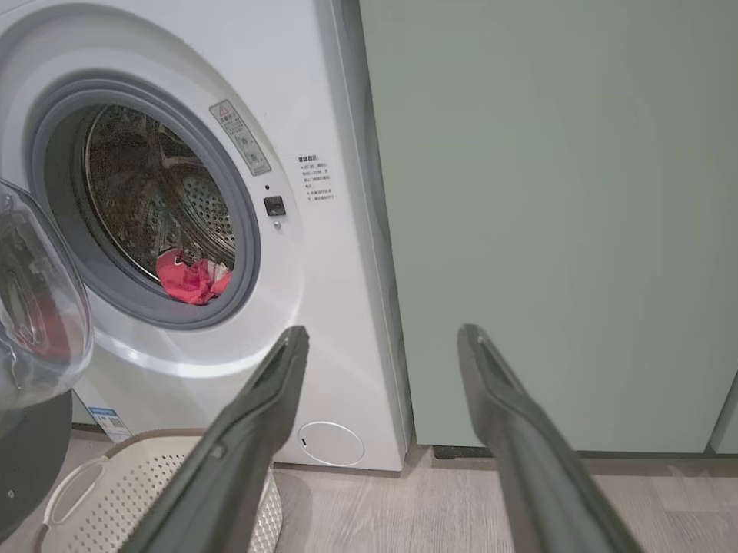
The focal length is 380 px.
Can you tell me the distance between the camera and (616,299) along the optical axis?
0.429 m

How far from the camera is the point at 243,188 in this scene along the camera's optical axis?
1.550 ft

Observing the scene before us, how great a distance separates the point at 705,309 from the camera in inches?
16.28

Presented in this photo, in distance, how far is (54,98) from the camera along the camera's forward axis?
467 millimetres

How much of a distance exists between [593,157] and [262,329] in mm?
468

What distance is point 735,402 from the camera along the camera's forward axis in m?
0.457

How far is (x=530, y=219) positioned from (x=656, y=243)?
137 mm

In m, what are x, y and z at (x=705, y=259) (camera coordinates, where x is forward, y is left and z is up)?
(0.392, -0.367, 0.019)

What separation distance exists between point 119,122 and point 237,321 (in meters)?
0.325

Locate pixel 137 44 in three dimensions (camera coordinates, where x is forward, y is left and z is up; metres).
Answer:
(0.415, 0.245, 0.245)

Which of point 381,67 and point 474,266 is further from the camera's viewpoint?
point 474,266

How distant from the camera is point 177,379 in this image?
62.5cm

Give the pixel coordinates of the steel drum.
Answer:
(158, 191)

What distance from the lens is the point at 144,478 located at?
63.7 cm

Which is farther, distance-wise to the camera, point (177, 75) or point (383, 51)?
point (177, 75)

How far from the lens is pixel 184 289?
65.0cm

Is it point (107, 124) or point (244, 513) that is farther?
point (107, 124)

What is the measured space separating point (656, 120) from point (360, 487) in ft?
2.171
